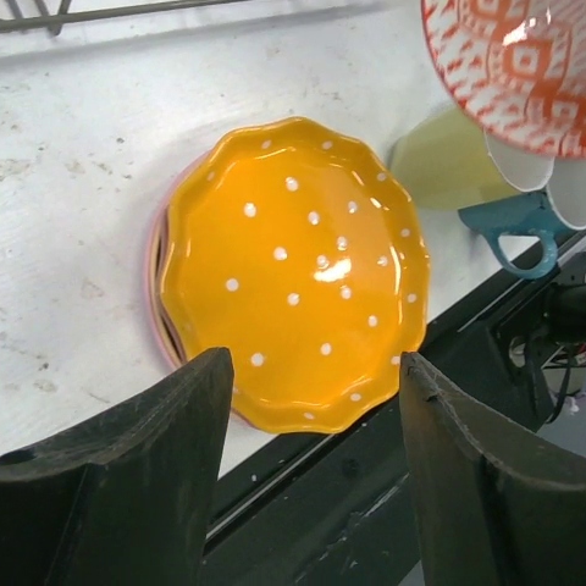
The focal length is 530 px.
Operator: If I add a logo on one half, which half keeps it off the blue-handled mug at x=520, y=232, left or right?
Robot: left
Operator: If the image were rotated by four quarter turns, would the blue-handled mug at x=520, y=232 sit on the left or right?
Robot: right
Operator: For the pale-yellow mug at x=442, y=159 to come late in a sideways sweep across the picture, which side should the sweep start on, right or left?
Robot: left
